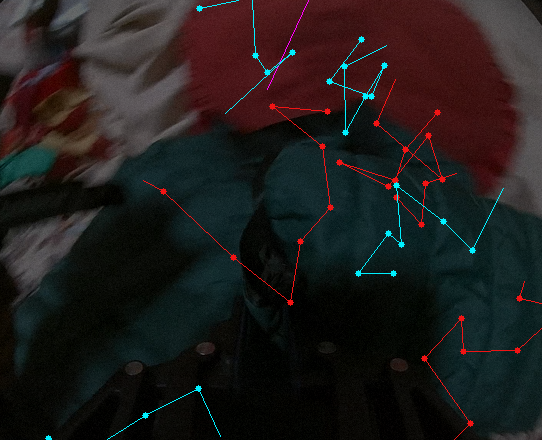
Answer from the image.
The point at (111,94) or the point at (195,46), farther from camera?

The point at (111,94)

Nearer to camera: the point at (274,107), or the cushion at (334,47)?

The cushion at (334,47)

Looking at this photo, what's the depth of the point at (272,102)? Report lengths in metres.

About 0.225m

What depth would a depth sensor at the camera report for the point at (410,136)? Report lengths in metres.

About 0.175m

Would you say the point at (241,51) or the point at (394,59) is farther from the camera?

The point at (241,51)

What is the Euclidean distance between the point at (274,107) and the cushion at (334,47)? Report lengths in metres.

About 0.090m

